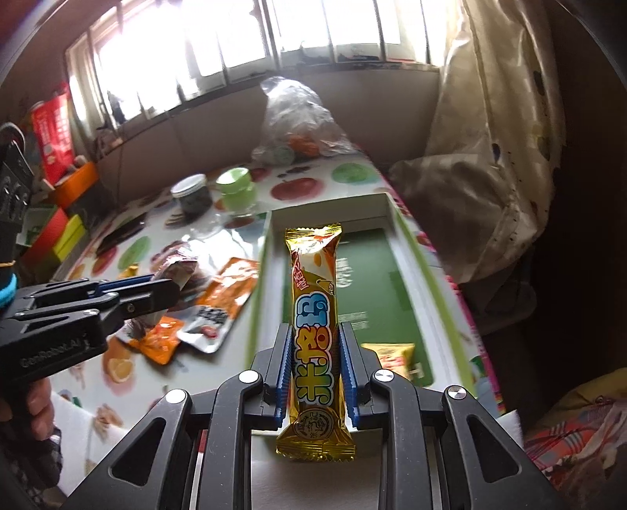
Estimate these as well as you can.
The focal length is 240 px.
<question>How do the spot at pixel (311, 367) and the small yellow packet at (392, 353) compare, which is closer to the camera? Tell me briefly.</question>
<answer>The nearer one is the spot at pixel (311, 367).</answer>
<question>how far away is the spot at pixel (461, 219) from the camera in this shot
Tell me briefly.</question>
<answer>It's about 0.465 m away.</answer>
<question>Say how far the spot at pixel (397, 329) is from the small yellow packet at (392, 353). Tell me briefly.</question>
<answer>Best guess: 0.035 m.</answer>
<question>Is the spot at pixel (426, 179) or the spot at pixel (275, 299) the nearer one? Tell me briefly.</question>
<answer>The nearer one is the spot at pixel (275, 299).</answer>
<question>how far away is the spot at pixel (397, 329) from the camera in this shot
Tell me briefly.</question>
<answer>Looks like 0.186 m.</answer>
